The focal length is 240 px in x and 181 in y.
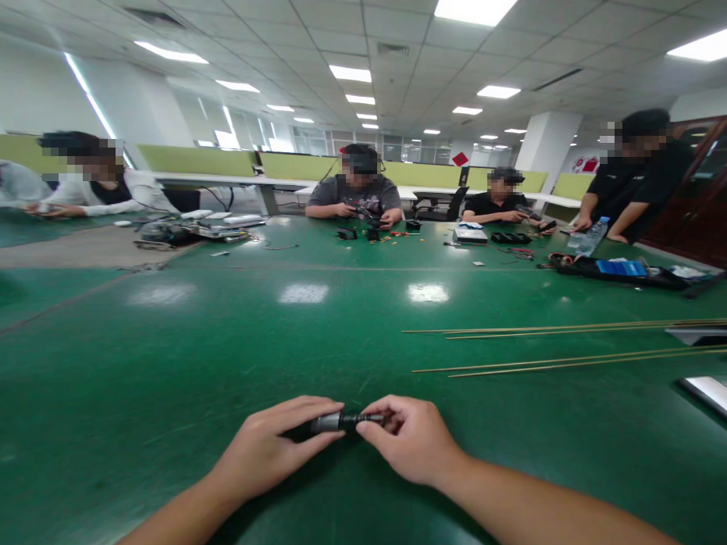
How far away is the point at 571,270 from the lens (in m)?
0.746

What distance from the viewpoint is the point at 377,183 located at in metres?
1.527

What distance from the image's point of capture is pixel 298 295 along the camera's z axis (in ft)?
2.309

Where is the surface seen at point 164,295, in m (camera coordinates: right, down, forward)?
(-0.489, 0.078, 0.753)

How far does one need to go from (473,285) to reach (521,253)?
0.453 meters

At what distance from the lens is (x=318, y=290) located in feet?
2.367

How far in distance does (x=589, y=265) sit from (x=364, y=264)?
2.763ft

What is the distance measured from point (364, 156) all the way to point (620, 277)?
1.568m

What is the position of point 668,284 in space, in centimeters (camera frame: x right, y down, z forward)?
(105.8, 5.8, 62.7)

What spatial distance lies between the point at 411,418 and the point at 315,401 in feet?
0.408

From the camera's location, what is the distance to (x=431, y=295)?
0.656 metres

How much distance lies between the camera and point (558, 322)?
19.94 inches

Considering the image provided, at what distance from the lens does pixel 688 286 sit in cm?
61.1

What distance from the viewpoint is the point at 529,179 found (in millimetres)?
3287

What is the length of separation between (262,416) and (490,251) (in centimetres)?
99.5

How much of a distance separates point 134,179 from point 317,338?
195.6 cm

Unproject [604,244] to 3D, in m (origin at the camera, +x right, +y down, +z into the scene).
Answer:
(1.390, -0.220, 1.131)

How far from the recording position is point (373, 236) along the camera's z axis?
1167 mm
